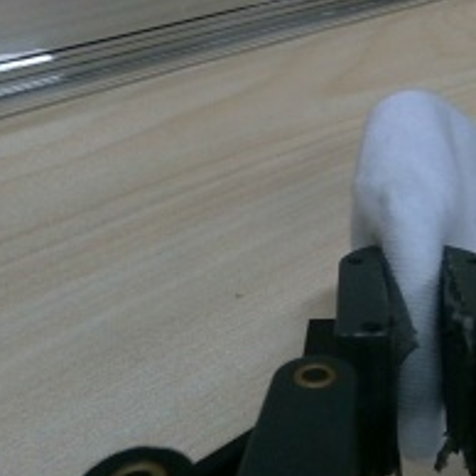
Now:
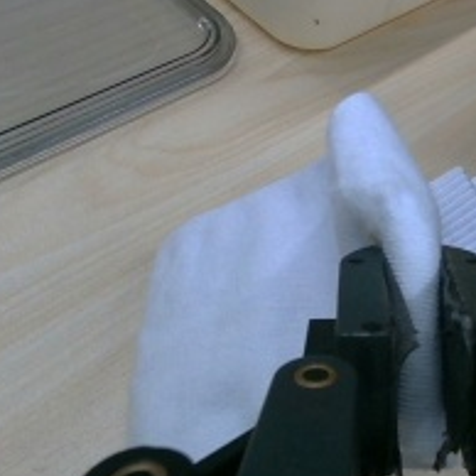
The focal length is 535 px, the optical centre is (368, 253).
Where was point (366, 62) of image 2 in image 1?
out of view
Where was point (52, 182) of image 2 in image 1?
[406, 29]
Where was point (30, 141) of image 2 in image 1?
out of view
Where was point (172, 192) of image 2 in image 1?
out of view
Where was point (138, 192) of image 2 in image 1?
[473, 52]
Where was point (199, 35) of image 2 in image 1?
out of view
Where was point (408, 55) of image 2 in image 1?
out of view
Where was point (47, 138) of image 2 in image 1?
out of view
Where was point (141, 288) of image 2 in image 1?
out of view
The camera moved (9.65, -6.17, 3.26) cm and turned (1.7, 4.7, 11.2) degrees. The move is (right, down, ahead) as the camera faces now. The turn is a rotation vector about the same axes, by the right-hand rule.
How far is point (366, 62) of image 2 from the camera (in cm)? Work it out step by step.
Same point in image 1: out of view, so can't triangulate
Estimated depth ≈ 26.9 cm
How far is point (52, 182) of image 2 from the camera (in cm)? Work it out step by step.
Same point in image 1: (406, 29)
Lens distortion: small
With the camera's turn undone = (406, 29) rotated by (-1.7, -4.7, -11.2) degrees = (320, 48)
Shift in x = 320 - 52 = 268 px
Pixels from centre = 320 - 368 = -48 px
Depth = (focal length · move right - pixels from centre · move ahead) / shift = (535 · 9.65 - (-48) · 3.26) / 268 = (5162.75 - (-156.48)) / 268 = 5319.23 / 268 = 19.8 cm
